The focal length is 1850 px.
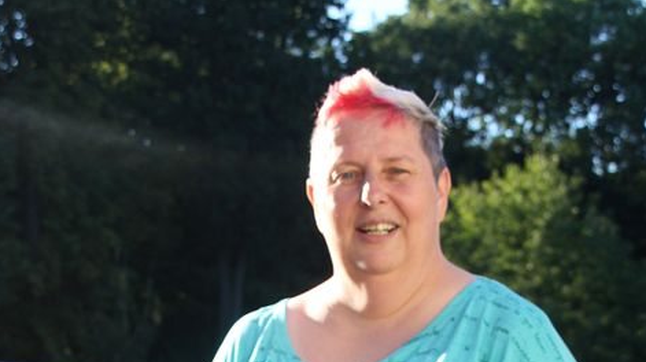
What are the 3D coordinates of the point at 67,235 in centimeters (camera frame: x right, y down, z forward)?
(-537, 114, 3879)

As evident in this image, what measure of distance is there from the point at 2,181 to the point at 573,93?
2051cm

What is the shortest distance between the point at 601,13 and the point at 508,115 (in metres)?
4.26

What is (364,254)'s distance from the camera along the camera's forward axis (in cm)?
335

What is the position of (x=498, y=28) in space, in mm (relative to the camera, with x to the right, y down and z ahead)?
(4889, -4259, 51488)

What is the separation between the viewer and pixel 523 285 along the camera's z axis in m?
42.4

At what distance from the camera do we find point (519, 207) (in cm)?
4354

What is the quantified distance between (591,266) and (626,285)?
3.72 ft

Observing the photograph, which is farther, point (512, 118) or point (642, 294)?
point (512, 118)

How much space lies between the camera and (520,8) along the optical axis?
53.1m

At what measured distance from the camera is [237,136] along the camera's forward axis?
41.1m

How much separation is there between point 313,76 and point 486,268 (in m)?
6.67

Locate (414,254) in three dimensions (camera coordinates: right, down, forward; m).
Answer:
(0.17, 0.13, 3.37)

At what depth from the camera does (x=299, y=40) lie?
4215 cm

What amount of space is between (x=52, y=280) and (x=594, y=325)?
12421mm

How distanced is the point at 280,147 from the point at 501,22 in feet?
42.1

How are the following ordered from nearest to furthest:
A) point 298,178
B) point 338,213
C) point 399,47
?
point 338,213 → point 298,178 → point 399,47

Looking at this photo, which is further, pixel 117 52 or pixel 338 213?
pixel 117 52

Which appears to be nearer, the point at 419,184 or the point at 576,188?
the point at 419,184

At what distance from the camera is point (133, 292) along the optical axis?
141 feet

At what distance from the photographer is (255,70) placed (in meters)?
41.0

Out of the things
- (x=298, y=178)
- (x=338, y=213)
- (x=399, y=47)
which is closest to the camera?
(x=338, y=213)

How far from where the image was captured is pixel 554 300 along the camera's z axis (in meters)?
42.2
